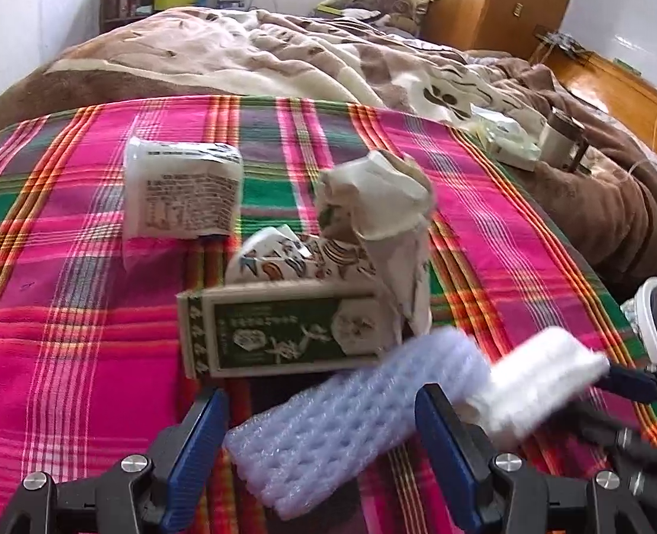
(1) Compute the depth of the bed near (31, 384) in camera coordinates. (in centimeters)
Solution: 11.3 centimeters
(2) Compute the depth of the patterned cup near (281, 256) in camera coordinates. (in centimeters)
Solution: 15.7 centimeters
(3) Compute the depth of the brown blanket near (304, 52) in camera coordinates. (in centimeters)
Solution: 69.4 centimeters
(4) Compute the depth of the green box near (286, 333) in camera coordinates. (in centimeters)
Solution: 12.5 centimeters
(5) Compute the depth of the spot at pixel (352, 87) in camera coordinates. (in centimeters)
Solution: 59.5 centimeters
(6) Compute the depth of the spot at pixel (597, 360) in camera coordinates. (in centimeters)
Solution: 14.1 centimeters
